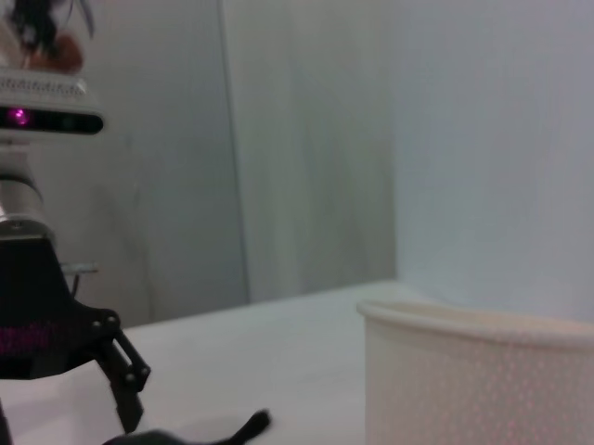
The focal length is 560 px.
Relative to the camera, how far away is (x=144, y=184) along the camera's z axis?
172.7cm

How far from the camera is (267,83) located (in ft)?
5.111

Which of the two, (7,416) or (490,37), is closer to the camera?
(7,416)

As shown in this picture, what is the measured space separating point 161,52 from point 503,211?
4.367 feet

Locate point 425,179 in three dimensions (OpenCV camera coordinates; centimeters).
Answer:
(16.0, -5.9, 73.9)

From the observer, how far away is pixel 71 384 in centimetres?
58.7

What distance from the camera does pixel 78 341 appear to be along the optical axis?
0.343 m

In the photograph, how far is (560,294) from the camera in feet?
1.828

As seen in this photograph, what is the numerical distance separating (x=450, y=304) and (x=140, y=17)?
1.328 metres

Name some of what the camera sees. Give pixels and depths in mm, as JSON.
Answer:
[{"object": "rag", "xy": [250, 427], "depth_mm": 476}]

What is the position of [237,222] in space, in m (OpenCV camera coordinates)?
(-0.215, -0.008, 1.823)

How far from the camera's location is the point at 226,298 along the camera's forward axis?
72.98 inches

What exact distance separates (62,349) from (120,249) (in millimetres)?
1455

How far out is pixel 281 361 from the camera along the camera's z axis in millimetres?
612

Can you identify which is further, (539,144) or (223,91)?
(223,91)

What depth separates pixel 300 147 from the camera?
1.439 m

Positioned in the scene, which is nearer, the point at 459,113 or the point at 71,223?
the point at 459,113

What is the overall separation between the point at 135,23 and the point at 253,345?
129.3 cm
